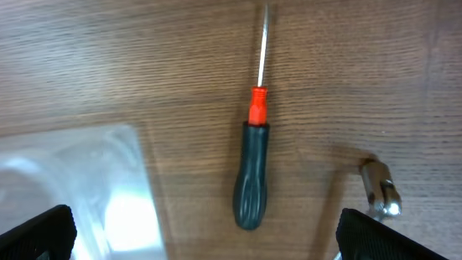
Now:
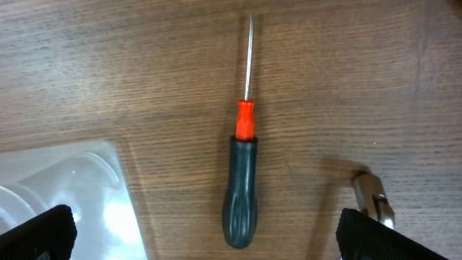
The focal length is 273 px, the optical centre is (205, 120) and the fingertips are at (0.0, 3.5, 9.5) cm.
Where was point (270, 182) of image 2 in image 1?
[280, 168]
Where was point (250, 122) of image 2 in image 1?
[263, 109]
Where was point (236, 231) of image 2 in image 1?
[246, 215]
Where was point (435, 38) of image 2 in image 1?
[447, 29]
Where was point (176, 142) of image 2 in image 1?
[190, 127]
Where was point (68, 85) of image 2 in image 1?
[89, 71]
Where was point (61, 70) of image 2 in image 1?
[82, 55]
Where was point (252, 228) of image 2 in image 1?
[262, 212]
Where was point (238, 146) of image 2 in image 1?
[250, 131]
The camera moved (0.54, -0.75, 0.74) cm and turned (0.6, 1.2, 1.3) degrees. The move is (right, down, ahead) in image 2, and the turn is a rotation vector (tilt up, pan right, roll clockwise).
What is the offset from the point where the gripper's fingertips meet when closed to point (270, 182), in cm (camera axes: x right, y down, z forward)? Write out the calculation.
Match in image 1: (280, 168)
Lens distortion: small
With the camera's turn undone = (280, 168) rotated by (-0.6, -1.2, -1.3) degrees = (275, 169)
Parallax in y = 169 - 182 = -13 px
Pixels from centre = 169 - 120 = 49 px
Depth = (focal length * move down - pixels from centre * move ahead) / parallax = (273 * (-0.75) - 49 * 0.74) / (-13) = (-204.75 - 36.26) / (-13) = -241.01 / (-13) = 18.5 cm
Right of the camera = (x - centre x) * depth / focal length = (270 - 205) * 18.5 / 273 = 4.4 cm
Down from the camera = (y - centre y) * depth / focal length = (182 - 120) * 18.5 / 273 = 4.2 cm
Offset = (right, down, depth) - fingertips = (4.4, 4.2, 18.5) - (0.0, 3.5, 9.5) = (4.4, 0.7, 9.0) cm
Between the fingers? no
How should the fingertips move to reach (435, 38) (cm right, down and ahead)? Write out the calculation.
Match in image 1: (447, 29)
Lens distortion: small, but the parallax is too slight for a reliable depth
Depth by eye: about 15.3 cm
Right of the camera: about 13.1 cm
Down from the camera: about -4.7 cm
Offset = (right, down, depth) - fingertips = (13.1, -4.7, 15.3) - (0.0, 3.5, 9.5) = (13.1, -8.2, 5.8) cm
Between the fingers? no
